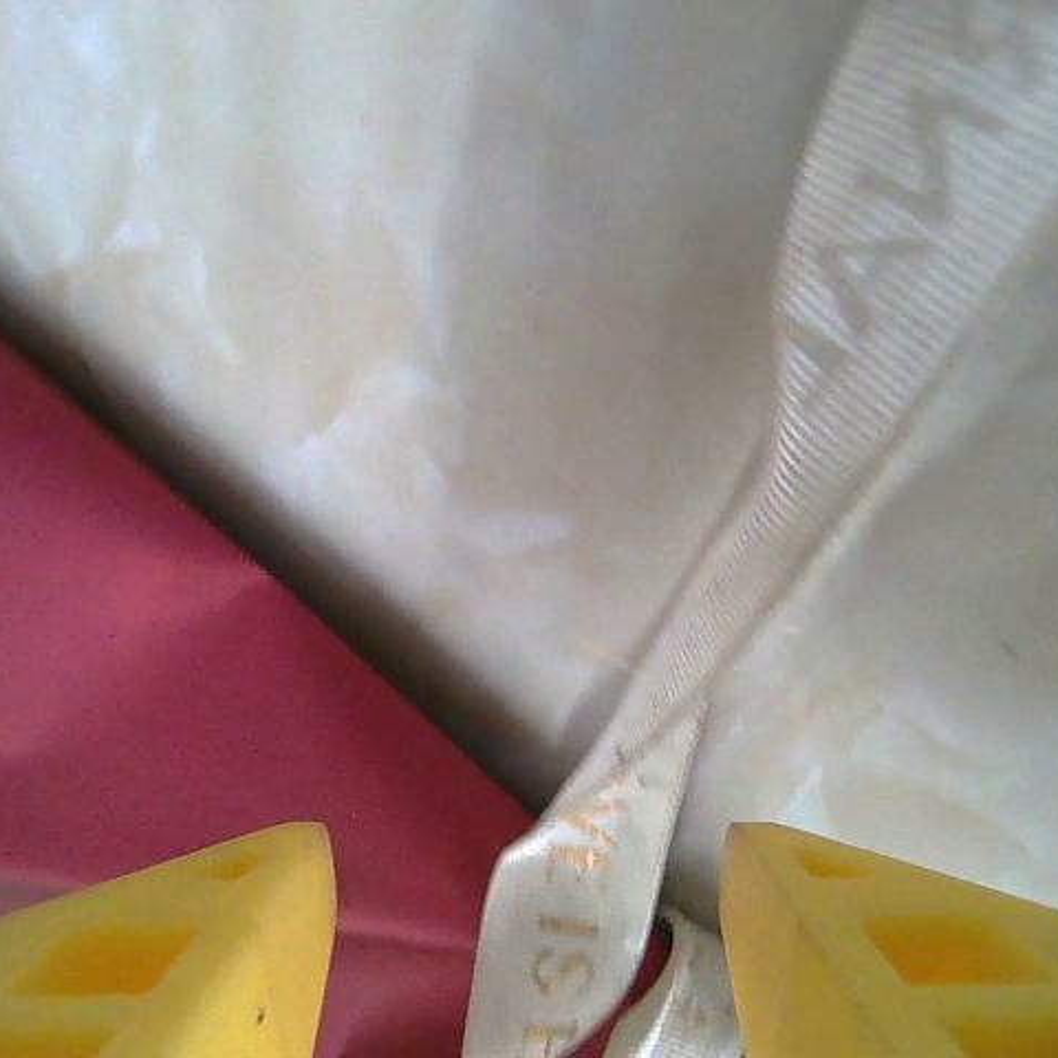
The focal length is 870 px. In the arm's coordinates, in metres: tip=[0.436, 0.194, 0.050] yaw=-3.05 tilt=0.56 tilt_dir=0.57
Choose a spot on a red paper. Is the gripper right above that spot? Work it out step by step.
Red paper: pixel (73, 695)
Where the gripper would land: (667, 631)
Offset right in the picture ≈ -0.091 m
Offset up in the picture ≈ -0.029 m
Picture right, in the arm's axes = (cos(yaw), sin(yaw)) = (cos(-3.05), sin(-3.05)) = (-0.996, -0.091)
Picture up, in the arm's axes = (-sin(yaw), cos(yaw)) = (0.091, -0.996)
Move = offset right * picture right + offset up * picture up = -0.091 * (-0.996, -0.091) + (-0.029) * (0.091, -0.996) = (0.088, 0.037) m
New position = tip + move = (0.436, 0.194) + (0.088, 0.037) = (0.524, 0.231) m
Distance to move = sqrt(0.088^2 + 0.037^2) = 0.095 m
Lined up (within 0.02 m)? 0.095 >= 0.02, so no
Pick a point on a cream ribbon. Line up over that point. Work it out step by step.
Cream ribbon: pixel (970, 111)
Where the gripper would land: (667, 631)
Offset right in the picture ≈ 0.018 m
Offset up in the picture ≈ 0.069 m
Picture right, in the arm's axes = (cos(yaw), sin(yaw)) = (cos(-3.05), sin(-3.05)) = (-0.996, -0.091)
Picture up, in the arm's axes = (-sin(yaw), cos(yaw)) = (0.091, -0.996)
Move = offset right * picture right + offset up * picture up = 0.018 * (-0.996, -0.091) + 0.069 * (0.091, -0.996) = (-0.012, -0.070) m
New position = tip + move = (0.436, 0.194) + (-0.012, -0.070) = (0.424, 0.124) m
Distance to move = sqrt((-0.012)^2 + (-0.070)^2) = 0.071 m
Lined up before moving (within 0.02 m)? 0.071 >= 0.02, so no
